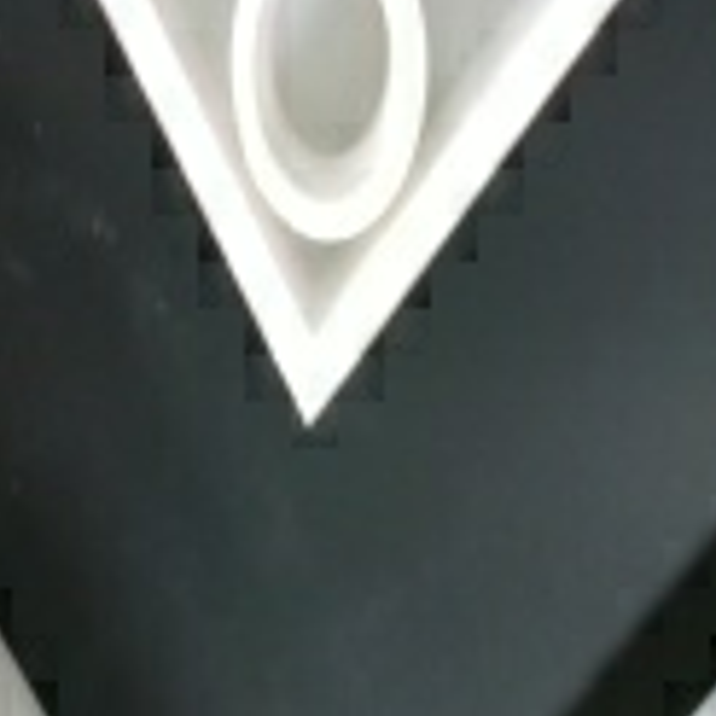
depth reading for the large white plastic tray at (317, 276) ... 155 mm
distance from camera to the surface at (206, 660) ... 196 mm
the surface at (532, 160) distance to camera ... 184 mm
the surface at (619, 241) depth value ... 188 mm
sensor-to-surface at (625, 55) distance ... 182 mm
the surface at (200, 451) camera range ... 189 mm
3D distance between the large white plastic tray at (317, 276) and the surface at (532, 160) ... 53 mm
camera depth of the surface at (328, 55) ... 177 mm
